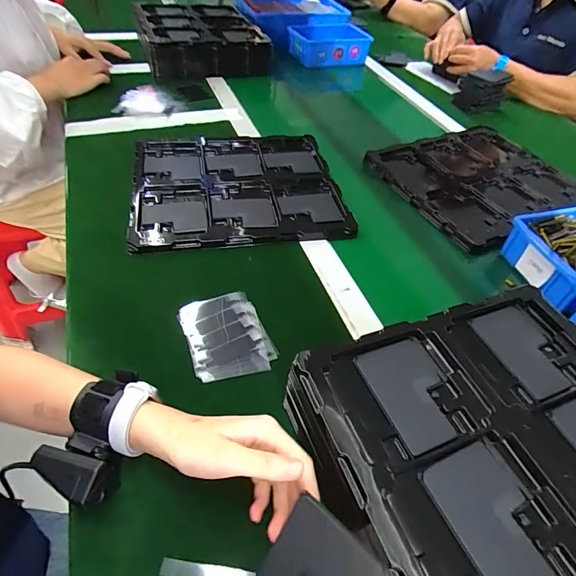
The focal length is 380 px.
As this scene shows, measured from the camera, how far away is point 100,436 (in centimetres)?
31.6

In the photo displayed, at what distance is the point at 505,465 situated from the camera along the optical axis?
290 millimetres

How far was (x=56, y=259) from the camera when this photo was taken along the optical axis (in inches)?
39.65

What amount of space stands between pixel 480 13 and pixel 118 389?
60.25 inches

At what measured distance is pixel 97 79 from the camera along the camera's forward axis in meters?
0.80

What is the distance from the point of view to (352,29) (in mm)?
1034

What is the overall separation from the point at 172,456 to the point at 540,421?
0.973 feet

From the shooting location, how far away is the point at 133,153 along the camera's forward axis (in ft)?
2.23

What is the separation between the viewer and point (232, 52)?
898 mm

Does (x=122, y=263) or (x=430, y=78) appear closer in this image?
(x=122, y=263)

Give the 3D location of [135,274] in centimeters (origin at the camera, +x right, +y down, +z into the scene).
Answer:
(-19.3, -1.7, 48.8)

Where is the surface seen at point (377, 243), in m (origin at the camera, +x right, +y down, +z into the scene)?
(0.202, -0.101, 0.865)

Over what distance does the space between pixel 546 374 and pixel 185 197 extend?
0.52 metres

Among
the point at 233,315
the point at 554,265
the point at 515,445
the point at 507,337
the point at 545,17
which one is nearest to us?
the point at 515,445

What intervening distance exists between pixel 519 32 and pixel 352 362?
1279mm

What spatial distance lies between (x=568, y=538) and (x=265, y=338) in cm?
30.4

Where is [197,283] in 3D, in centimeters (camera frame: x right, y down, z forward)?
(-11.3, -0.5, 48.0)

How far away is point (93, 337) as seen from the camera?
0.43 metres

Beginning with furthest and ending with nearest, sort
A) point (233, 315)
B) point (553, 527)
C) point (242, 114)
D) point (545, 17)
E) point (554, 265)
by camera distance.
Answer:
point (545, 17) > point (242, 114) > point (554, 265) > point (233, 315) > point (553, 527)

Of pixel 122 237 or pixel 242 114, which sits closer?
pixel 122 237

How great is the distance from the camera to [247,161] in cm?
66.9

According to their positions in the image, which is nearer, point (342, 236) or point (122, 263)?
point (122, 263)

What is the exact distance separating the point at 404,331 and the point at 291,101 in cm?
87.7
